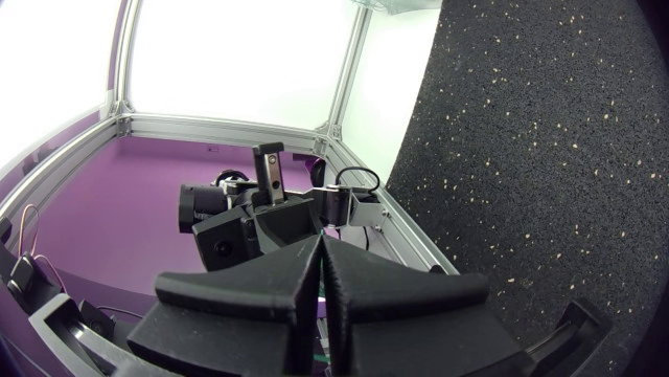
Prompt: Which is closer to the camera if you compare the point at (x=446, y=242) and the point at (x=480, y=139)?
Response: the point at (x=480, y=139)

Prompt: Which is closer to the camera if you compare the point at (x=188, y=247) and the point at (x=435, y=143)?
Response: the point at (x=435, y=143)

Prompt: Which is closer to the camera if you compare the point at (x=492, y=23) and the point at (x=329, y=76)?
Response: the point at (x=492, y=23)

Prompt: Compute the norm of the vector from the point at (x=446, y=242) to the point at (x=435, y=143).
Response: 16.7 cm

Prompt: Range to the point at (x=500, y=153)?
Response: 25.5 cm

Prompt: How far are the point at (x=492, y=23) and the point at (x=480, y=139) from each other?
Response: 19.3 cm

Prompt: Could you work out the distance between the point at (x=500, y=153) and the point at (x=188, y=247)?
Response: 175.6 cm

